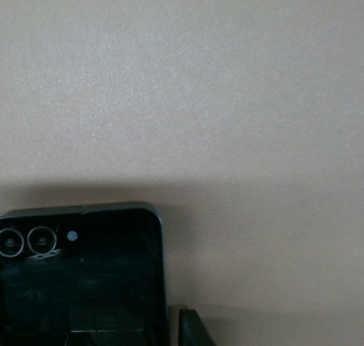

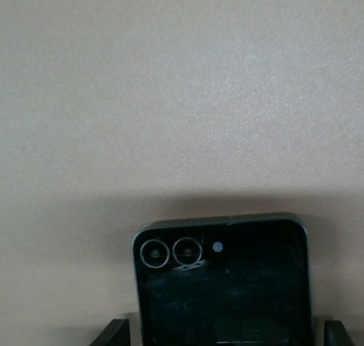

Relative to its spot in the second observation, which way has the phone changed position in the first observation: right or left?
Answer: Left.
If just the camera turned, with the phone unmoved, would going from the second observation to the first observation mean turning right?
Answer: Yes.
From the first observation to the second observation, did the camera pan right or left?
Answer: Left.
